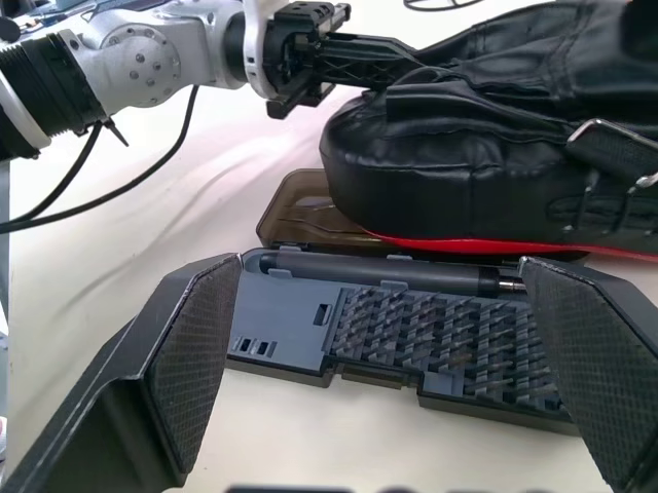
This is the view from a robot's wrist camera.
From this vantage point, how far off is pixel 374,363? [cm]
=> approximately 20.6 centimeters
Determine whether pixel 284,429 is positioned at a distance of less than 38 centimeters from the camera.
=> yes
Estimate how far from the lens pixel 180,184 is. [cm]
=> approximately 38.5 centimeters
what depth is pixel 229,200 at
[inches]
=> approximately 13.8 inches
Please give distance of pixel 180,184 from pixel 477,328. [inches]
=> approximately 11.7 inches
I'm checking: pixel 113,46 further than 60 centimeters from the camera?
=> no
